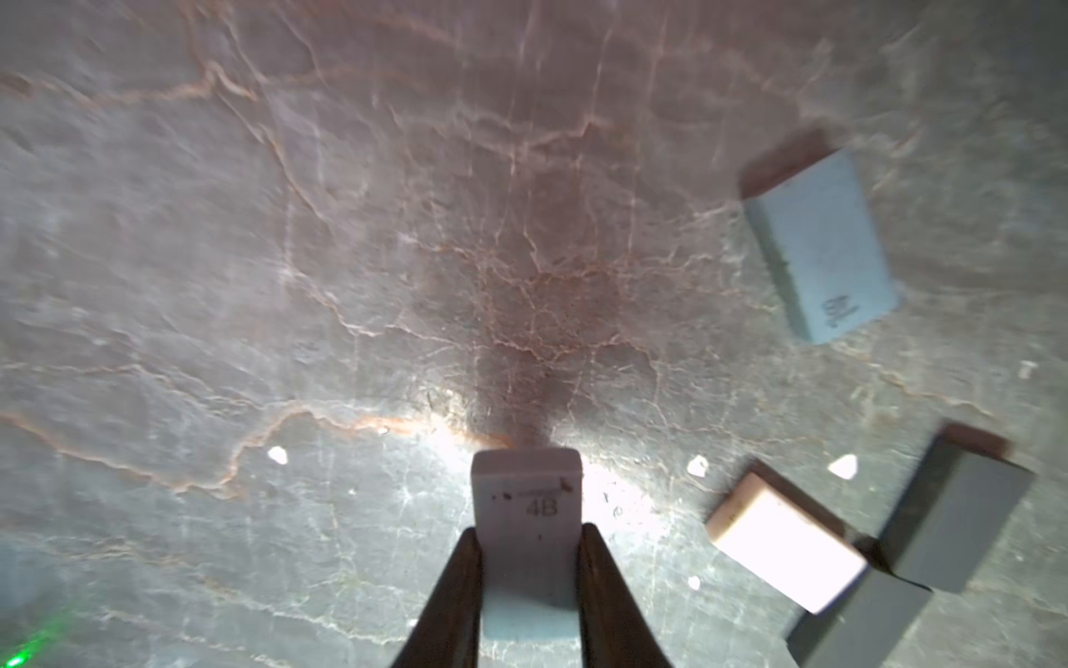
<question>Which direction in the image, down or up, should the blue-grey eraser @ column 810, row 219 be moved toward the grey eraser @ column 851, row 636?
(A) down
(B) up</question>
<answer>A</answer>
<question>Holding the camera still, in which sideways direction must the grey eraser @ column 851, row 636 be moved to be centred in the image?
(A) left
(B) right</question>
<answer>A</answer>
<question>From what you can see on screen, is the grey eraser @ column 851, row 636 up or down from the white eraser @ column 758, row 527?
(A) down
(B) up</question>
<answer>A</answer>
<question>width of the white eraser @ column 758, row 527 less than 2 inches?
(A) No
(B) Yes</question>
<answer>B</answer>
